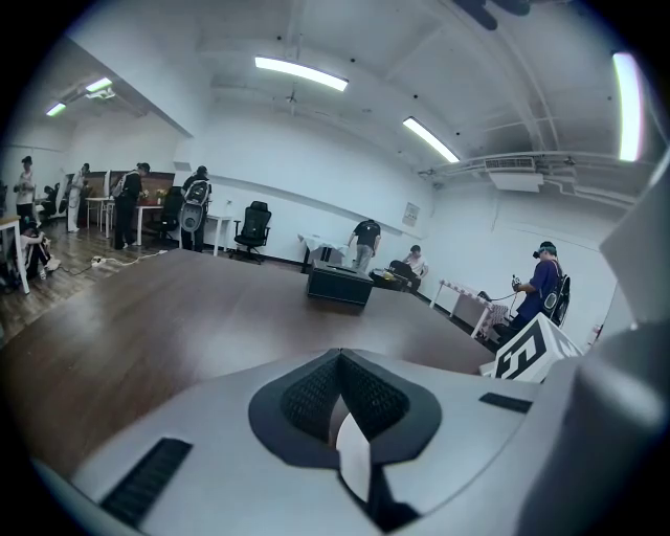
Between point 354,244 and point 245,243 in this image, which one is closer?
point 245,243

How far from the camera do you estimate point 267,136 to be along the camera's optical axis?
256.0 centimetres

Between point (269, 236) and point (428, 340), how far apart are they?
346.8 centimetres

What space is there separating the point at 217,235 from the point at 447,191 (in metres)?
5.62

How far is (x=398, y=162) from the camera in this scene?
3.44 m

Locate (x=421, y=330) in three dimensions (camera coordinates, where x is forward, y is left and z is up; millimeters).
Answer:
(506, -298, -221)

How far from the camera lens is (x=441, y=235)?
3.78 meters

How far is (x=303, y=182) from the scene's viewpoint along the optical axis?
3092 millimetres

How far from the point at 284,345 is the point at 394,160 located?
4486mm

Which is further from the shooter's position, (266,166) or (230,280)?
(266,166)

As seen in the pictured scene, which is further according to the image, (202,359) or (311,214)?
(311,214)

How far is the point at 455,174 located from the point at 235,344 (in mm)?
4811

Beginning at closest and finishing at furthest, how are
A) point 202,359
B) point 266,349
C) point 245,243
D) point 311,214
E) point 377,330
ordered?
point 202,359
point 266,349
point 377,330
point 245,243
point 311,214

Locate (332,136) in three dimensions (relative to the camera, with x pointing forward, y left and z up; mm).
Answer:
(2888, 116, 2895)

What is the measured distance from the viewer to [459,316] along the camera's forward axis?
2957mm

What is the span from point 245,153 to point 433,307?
5.48 meters

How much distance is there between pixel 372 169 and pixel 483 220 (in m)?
2.85

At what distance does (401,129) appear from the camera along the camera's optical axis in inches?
98.64

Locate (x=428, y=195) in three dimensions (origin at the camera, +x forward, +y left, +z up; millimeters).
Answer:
(3952, -2608, 2103)

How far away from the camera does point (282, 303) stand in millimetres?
448

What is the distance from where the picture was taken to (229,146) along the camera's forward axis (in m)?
2.40

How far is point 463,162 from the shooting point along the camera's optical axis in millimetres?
2282

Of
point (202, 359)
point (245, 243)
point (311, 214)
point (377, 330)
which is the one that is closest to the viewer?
point (202, 359)
